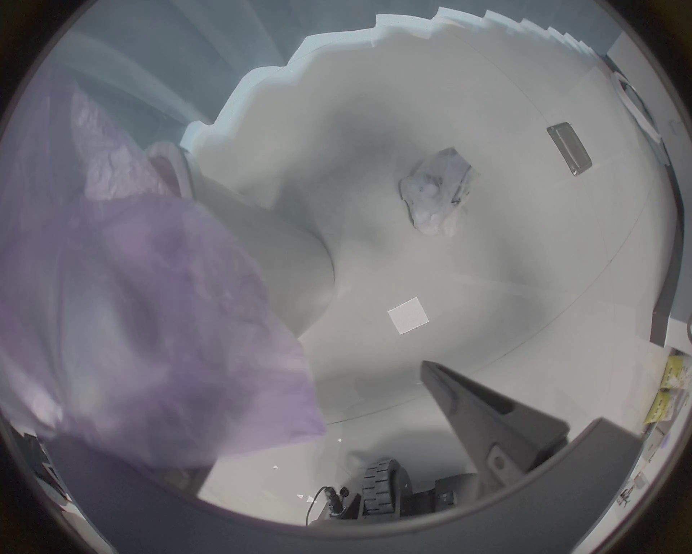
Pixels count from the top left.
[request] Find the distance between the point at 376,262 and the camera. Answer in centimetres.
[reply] 29.0 cm.
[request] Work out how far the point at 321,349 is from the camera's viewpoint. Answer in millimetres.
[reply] It's 317 mm away.
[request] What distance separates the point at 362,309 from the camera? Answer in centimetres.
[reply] Approximately 29.9 cm.
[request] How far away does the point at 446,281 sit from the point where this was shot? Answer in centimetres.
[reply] It's about 26.7 cm away.
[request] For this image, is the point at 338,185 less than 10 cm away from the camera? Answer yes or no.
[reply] No.
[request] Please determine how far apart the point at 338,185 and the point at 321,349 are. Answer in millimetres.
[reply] Around 283 mm.
